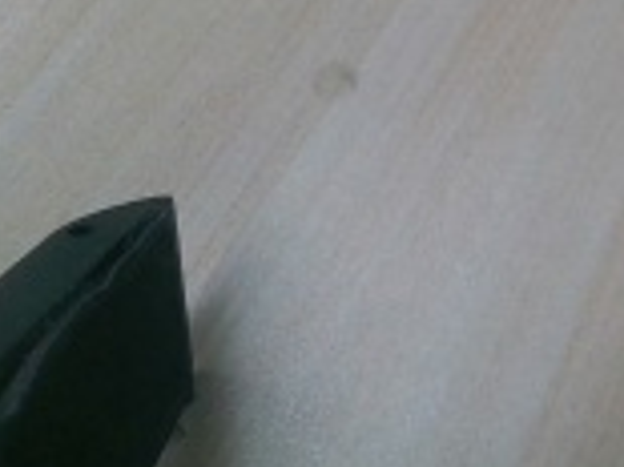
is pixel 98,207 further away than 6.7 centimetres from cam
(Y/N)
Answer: Y
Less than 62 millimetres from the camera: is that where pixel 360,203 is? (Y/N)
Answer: N
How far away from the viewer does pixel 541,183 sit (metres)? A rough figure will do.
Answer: The estimated depth of pixel 541,183 from the camera is 0.11 metres.
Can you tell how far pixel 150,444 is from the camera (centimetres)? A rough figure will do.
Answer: From where the picture was taken, pixel 150,444 is about 9 centimetres away.
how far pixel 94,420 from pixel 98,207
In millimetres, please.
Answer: The estimated distance from pixel 98,207 to pixel 94,420 is 48 millimetres.
